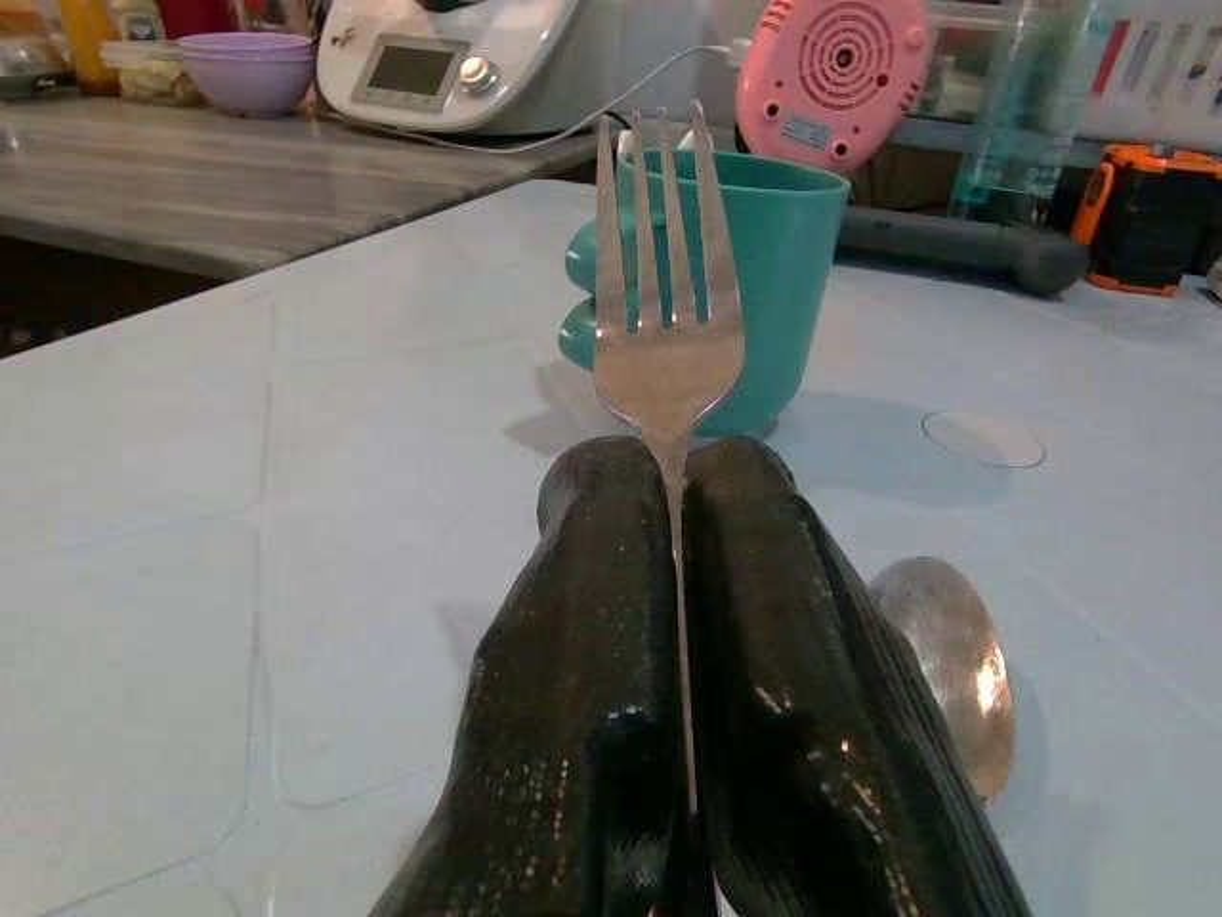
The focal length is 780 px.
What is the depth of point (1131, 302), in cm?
48.0
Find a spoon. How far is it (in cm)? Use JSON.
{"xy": [946, 660], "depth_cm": 16.4}
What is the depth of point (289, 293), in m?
0.393
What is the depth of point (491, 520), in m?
0.230
